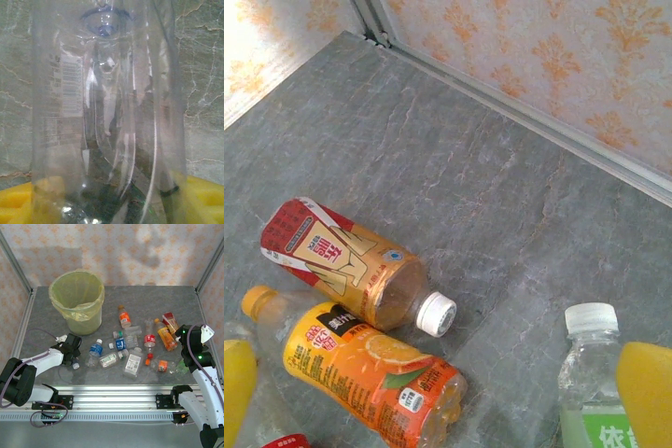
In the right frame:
Q: How much space is there between your fingertips and the green-label bottle seen at [591, 382]?
A: 6.3 inches
Q: the move, not forward, that aims the claw at the orange-label bottle seen at [366, 378]?
A: left: 1.8 inches and down: 4.9 inches
Q: what's the forward distance to the orange-label bottle seen at [366, 378] from the fingertips along the approach axis
A: 4.0 inches
Q: How far do I need to slide sideways to line up with the red-and-gold bottle seen at [342, 266]?
A: left: 2.8 inches
Q: Going 4.1 inches along the direction the fingers point: short of the red-and-gold bottle seen at [342, 266] still? Write 1 for yes and 0 for no.
A: 1
